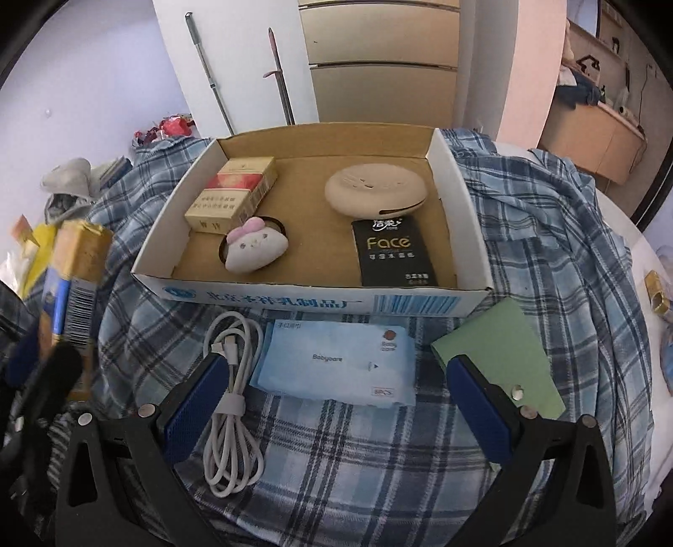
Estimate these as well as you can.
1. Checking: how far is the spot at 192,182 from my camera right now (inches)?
8.3
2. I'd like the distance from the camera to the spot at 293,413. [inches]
5.3
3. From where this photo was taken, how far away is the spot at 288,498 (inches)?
4.2
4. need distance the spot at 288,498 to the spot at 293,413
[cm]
5.5
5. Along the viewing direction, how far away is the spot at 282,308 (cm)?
16.7
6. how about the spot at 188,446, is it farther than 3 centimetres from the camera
Yes
